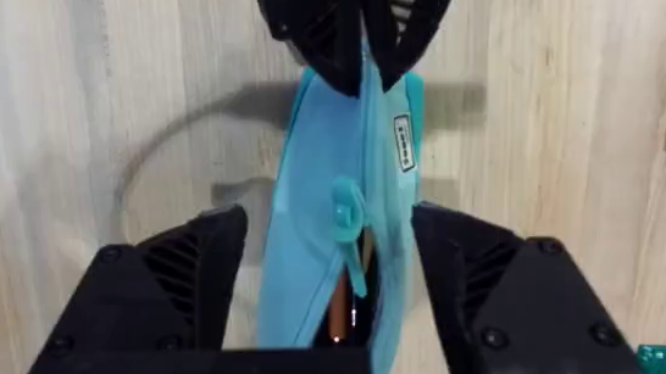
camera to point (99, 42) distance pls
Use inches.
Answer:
10.9 in.
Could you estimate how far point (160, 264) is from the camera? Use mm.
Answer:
142 mm from the camera.
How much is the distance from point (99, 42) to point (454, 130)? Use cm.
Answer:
Around 23.6 cm, point to point.
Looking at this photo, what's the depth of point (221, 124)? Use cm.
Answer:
Estimated at 29.3 cm.
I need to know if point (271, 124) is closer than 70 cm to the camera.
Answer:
Yes
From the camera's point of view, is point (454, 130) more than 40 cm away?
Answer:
No
